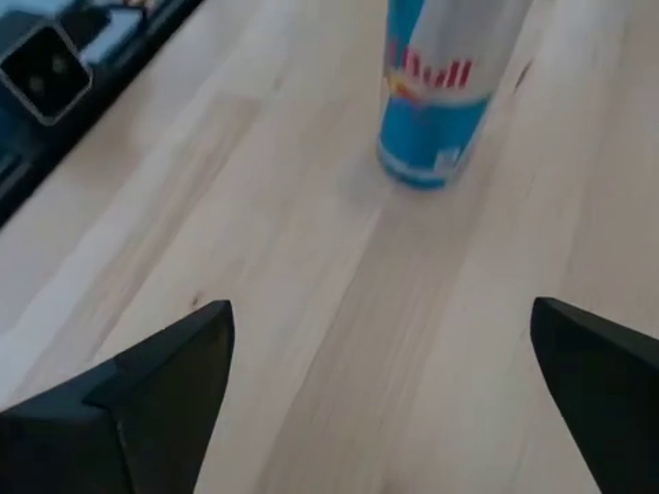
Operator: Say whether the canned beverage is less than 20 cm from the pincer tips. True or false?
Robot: true
